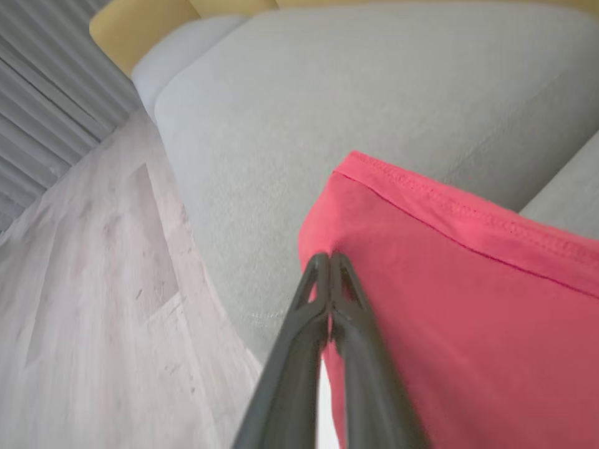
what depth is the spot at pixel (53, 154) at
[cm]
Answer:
271.4 cm.
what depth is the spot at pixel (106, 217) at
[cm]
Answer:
162.5 cm.
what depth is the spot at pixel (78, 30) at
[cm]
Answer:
245.6 cm.
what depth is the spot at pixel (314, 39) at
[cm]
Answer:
58.8 cm.
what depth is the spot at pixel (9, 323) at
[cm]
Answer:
147.9 cm.
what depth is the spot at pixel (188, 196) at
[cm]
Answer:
51.1 cm.
